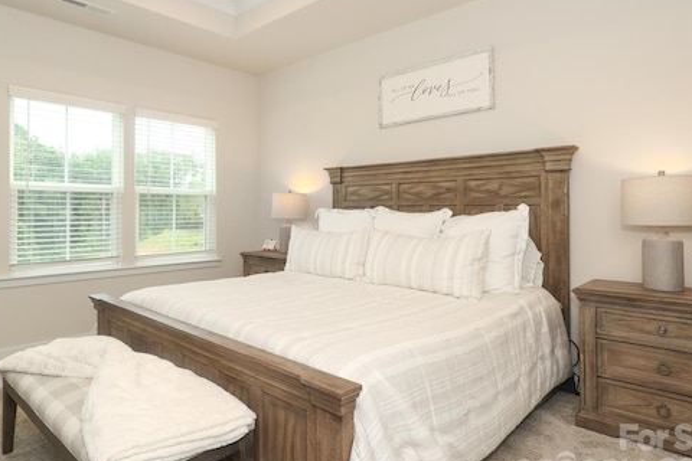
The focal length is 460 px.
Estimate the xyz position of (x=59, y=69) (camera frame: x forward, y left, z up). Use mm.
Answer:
(3485, 2327, 1305)

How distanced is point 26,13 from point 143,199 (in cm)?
174

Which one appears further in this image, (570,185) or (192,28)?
(192,28)

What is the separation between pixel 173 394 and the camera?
161cm

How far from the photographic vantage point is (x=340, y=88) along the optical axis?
4254 mm

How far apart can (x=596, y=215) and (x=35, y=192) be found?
404cm

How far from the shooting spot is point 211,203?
469cm

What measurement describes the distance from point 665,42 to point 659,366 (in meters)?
1.76

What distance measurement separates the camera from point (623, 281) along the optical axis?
2881 mm

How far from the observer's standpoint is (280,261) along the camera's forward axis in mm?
4038

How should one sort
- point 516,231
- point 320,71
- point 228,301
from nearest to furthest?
point 228,301 < point 516,231 < point 320,71

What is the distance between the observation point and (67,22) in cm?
347

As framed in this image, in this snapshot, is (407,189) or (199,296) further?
(407,189)

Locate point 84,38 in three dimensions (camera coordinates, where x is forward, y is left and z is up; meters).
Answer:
(3.60, 2.20, 1.62)

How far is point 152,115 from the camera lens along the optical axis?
410 cm

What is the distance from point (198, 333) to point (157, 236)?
2.59 metres

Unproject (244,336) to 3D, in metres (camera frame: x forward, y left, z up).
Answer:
(1.91, 0.43, -0.44)

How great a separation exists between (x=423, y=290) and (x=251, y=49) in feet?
9.32

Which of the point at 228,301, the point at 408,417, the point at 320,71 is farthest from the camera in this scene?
the point at 320,71

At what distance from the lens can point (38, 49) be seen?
3.35m

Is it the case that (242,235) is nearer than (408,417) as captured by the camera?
No

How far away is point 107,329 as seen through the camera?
2708 mm

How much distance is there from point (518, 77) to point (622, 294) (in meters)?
1.58
